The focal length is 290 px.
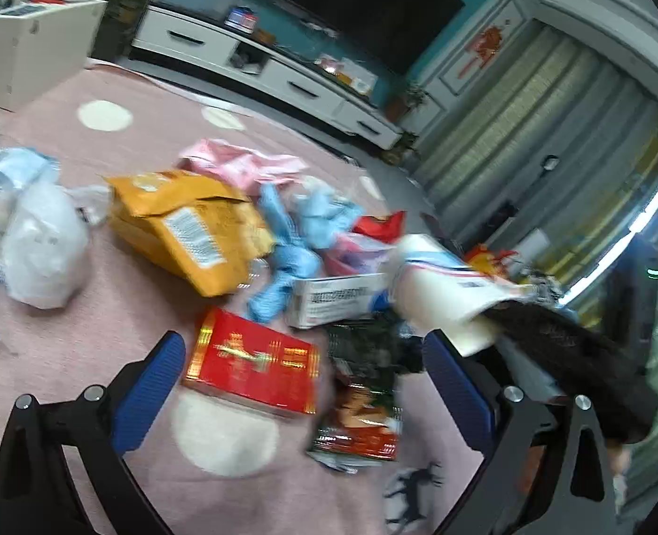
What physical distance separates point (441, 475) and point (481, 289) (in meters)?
0.217

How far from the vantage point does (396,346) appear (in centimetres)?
24.4

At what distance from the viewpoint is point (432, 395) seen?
0.296 m

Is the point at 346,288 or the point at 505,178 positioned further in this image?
the point at 505,178

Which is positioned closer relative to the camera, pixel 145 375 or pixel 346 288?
pixel 145 375

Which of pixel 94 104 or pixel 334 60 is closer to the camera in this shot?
pixel 94 104

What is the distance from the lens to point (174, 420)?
0.447 feet

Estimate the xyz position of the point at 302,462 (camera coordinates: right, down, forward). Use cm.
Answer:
(-1.5, 13.7, 16.9)

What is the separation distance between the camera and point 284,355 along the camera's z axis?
19.2cm

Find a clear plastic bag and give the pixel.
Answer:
(42,240)

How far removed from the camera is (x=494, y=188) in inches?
80.15

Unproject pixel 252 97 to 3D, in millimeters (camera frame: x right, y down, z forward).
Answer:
(-475, -1086, 1575)

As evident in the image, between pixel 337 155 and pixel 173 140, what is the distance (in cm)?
35.0

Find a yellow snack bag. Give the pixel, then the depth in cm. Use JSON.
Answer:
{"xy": [191, 226], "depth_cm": 14.4}

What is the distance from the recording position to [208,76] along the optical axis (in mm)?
1361

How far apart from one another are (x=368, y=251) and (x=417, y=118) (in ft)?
8.439

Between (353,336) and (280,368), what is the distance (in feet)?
0.269

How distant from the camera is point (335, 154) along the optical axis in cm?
55.5

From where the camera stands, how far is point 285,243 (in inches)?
10.00

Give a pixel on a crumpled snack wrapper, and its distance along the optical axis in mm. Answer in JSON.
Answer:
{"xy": [361, 424], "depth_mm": 188}

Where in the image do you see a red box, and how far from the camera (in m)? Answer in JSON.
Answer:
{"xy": [253, 368], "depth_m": 0.173}
